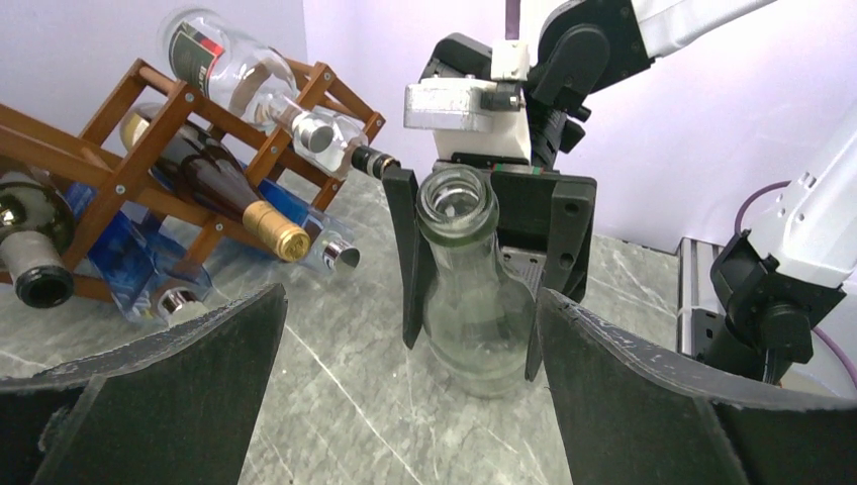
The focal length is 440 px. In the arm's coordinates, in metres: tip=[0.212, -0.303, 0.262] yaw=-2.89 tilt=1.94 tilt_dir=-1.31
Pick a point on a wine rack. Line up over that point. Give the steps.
Wine rack: at (70, 156)
Where the gripper would land: below the image
Gap right in the image ~ -0.297 m
Gap up in the image ~ 0.232 m
Image right, in the arm's axes = (cos(yaw), sin(yaw)) = (cos(-2.89), sin(-2.89)) = (-0.969, -0.249)
Image up, in the arm's axes = (-sin(yaw), cos(yaw)) = (0.249, -0.969)
Move = gap right * image right + gap up * image up = -0.297 * (-0.969, -0.249) + 0.232 * (0.249, -0.969) = (0.346, -0.151) m
New position = tip + move = (0.212, -0.303) + (0.346, -0.151) = (0.558, -0.454) m
Length of the move = sqrt(0.346**2 + (-0.151)**2) = 0.378 m
Lined up before moving (within 0.02 m)? 0.378 >= 0.02, so no
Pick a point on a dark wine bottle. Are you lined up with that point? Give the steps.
Dark wine bottle: at (197, 171)
Where the gripper would land: below the image
Gap right in the image ~ -0.213 m
Gap up in the image ~ 0.275 m
Image right, in the arm's axes = (cos(yaw), sin(yaw)) = (cos(-2.89), sin(-2.89)) = (-0.969, -0.249)
Image up, in the arm's axes = (-sin(yaw), cos(yaw)) = (0.249, -0.969)
Move = gap right * image right + gap up * image up = -0.213 * (-0.969, -0.249) + 0.275 * (0.249, -0.969) = (0.275, -0.213) m
New position = tip + move = (0.212, -0.303) + (0.275, -0.213) = (0.487, -0.516) m
Length of the move = sqrt(0.275**2 + (-0.213)**2) = 0.348 m
Lined up (within 0.02 m)? 0.348 >= 0.02, so no
